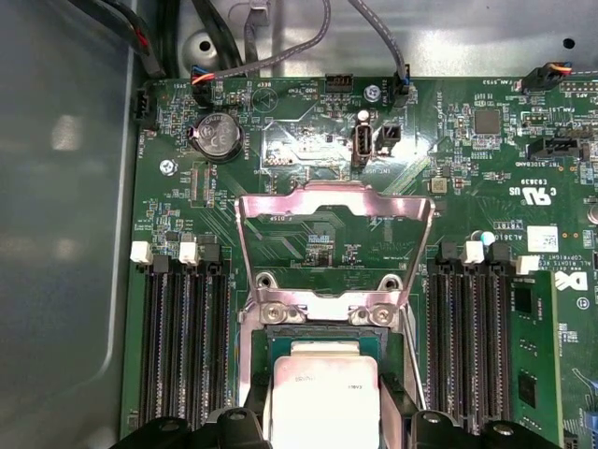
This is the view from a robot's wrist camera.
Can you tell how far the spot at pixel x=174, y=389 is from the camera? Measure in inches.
6.3 in.

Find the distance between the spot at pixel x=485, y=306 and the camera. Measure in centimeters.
About 15.5 cm.

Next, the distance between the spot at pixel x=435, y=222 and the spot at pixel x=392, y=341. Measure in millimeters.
About 56 mm.

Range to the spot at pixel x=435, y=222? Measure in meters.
Somewhere near 0.164 m.

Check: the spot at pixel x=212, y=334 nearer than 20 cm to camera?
yes

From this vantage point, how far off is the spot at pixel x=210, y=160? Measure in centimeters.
Somewhere near 17.1 cm.

